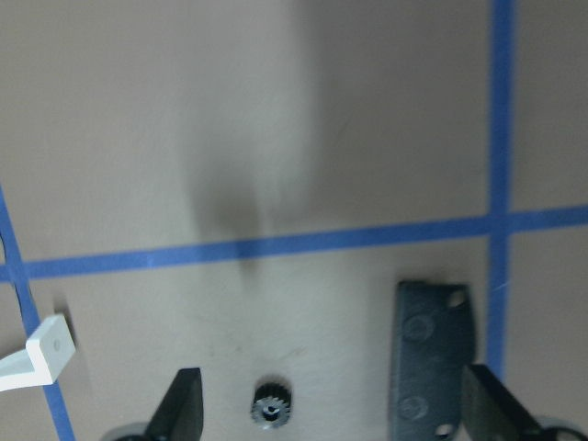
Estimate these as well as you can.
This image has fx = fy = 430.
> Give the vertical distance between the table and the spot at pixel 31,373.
About 25 mm.
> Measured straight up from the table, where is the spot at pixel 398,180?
About 0 mm.
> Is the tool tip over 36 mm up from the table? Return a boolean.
True.
